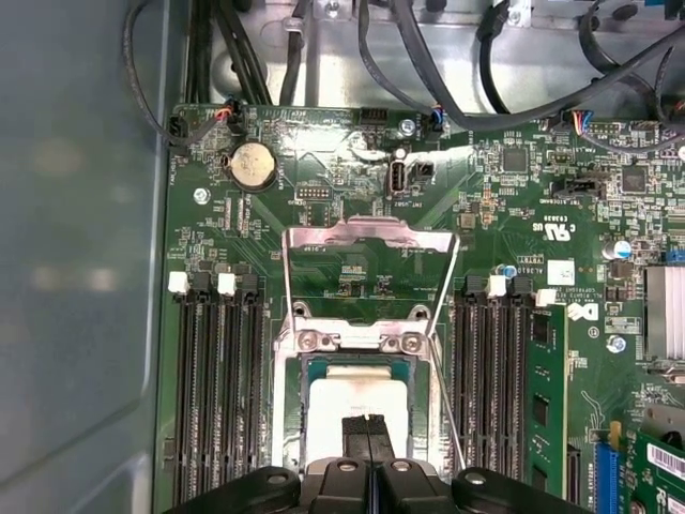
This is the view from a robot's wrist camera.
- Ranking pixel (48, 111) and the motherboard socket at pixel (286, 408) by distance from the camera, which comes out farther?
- the motherboard socket at pixel (286, 408)
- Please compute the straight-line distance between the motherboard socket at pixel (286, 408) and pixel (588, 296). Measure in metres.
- approximately 0.149 m
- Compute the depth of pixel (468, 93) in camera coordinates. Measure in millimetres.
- approximately 215 mm
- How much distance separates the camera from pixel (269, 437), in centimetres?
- approximately 18.9 cm
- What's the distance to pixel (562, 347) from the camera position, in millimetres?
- approximately 165 mm
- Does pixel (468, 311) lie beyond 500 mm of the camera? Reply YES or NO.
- NO
